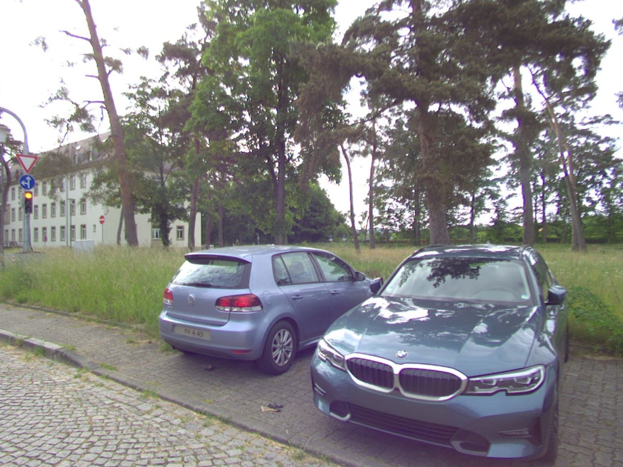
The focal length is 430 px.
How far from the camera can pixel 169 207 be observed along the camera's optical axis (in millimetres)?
29203

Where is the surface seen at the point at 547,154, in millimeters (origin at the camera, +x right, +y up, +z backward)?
(24964, 8158, -49073)

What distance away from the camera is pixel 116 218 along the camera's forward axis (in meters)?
54.5

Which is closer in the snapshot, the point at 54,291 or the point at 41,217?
the point at 54,291

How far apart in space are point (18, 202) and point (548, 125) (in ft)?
257

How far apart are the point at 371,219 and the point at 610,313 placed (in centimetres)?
4434

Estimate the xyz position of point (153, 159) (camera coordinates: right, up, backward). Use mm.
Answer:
(-11216, 5162, -29589)

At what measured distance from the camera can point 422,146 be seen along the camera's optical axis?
1416cm

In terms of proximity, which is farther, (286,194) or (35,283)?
(286,194)

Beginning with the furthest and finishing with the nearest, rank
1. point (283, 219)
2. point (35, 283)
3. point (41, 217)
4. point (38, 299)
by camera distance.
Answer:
point (41, 217) > point (283, 219) > point (35, 283) > point (38, 299)

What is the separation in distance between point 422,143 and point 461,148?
16.8 feet

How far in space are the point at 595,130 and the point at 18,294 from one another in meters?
52.5

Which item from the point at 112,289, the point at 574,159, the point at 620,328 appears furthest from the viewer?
the point at 574,159

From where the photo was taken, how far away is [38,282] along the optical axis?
1011 centimetres

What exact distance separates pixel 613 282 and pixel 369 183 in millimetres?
48511

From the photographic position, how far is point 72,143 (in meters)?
22.4

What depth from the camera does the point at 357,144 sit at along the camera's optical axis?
27.8 feet

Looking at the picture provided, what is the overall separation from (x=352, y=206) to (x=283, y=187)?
15849 mm

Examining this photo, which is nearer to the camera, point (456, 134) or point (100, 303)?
point (100, 303)

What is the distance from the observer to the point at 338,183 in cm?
2336

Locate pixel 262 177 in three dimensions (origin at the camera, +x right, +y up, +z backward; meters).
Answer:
(-3.29, 3.63, -28.49)

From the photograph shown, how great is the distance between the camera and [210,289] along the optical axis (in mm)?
4779

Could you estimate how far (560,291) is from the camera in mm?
4157
